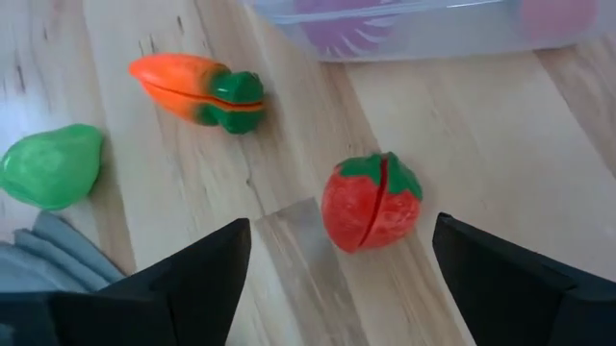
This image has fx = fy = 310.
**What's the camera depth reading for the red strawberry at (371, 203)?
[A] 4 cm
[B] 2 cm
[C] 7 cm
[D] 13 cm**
D

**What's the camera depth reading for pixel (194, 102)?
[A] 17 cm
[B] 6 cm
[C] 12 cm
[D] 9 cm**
A

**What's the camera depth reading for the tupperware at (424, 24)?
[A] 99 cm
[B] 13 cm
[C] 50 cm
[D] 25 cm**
B

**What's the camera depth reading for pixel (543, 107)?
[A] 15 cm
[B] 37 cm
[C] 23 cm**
A

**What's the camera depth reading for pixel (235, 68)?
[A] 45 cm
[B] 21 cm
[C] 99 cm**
B

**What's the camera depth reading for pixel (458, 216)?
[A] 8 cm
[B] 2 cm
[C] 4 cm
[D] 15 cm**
D

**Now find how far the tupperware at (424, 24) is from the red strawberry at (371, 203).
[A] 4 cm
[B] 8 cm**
B

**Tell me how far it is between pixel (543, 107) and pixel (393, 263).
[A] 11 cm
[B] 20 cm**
A

